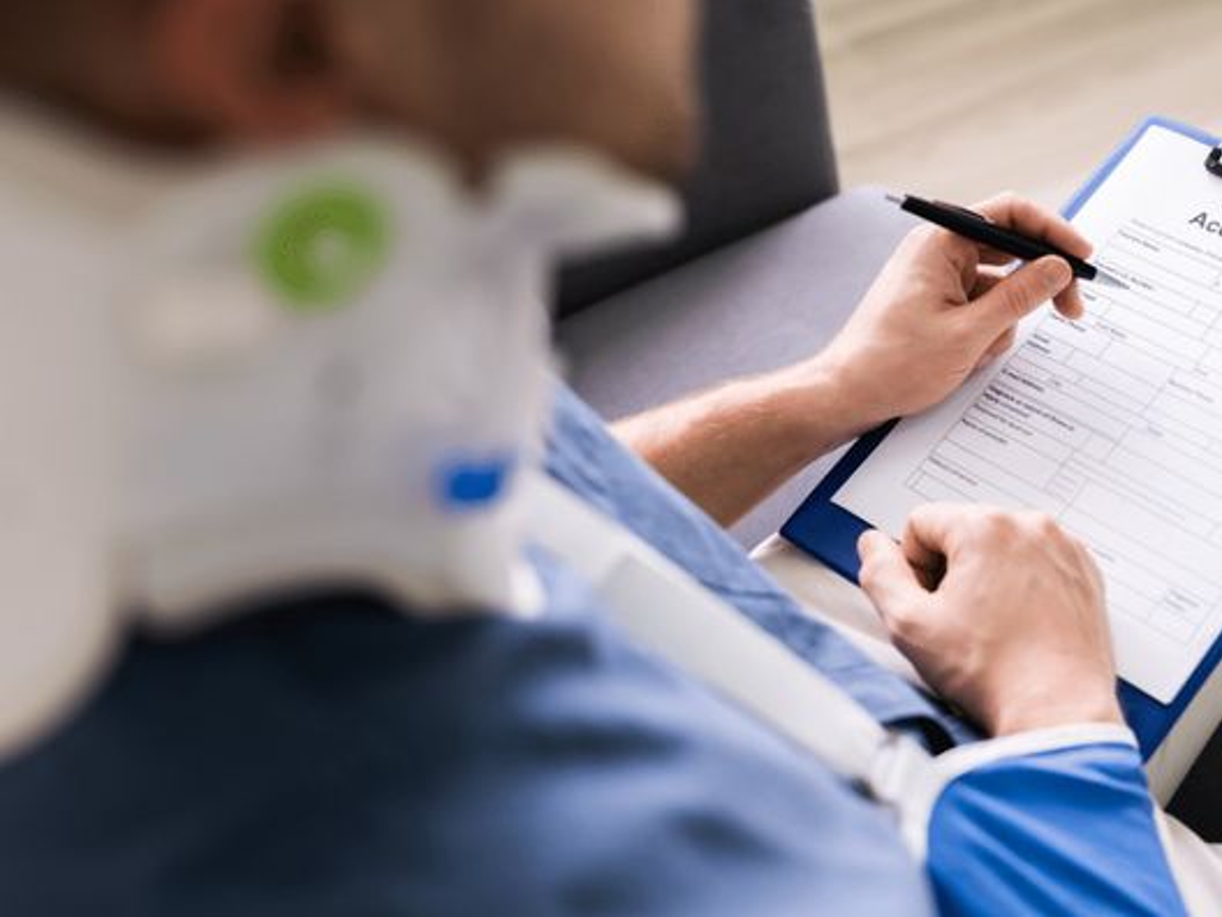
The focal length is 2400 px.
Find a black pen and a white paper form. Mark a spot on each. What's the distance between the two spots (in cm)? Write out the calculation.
Black pen: pixel (987, 232), depth: about 129.6 cm
White paper form: pixel (1181, 394), depth: about 127.4 cm
Offset in the image plane: about 13.5 cm
Depth offset = 129.6 - 127.4 = 2.2 cm
Total distance = sqrt(offset in the image plane^2 + depth offset^2) = sqrt(13.5^2 + 2.2^2) = 13.7 cm
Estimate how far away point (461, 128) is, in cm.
77.8
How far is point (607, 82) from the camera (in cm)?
80.1
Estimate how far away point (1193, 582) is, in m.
1.206
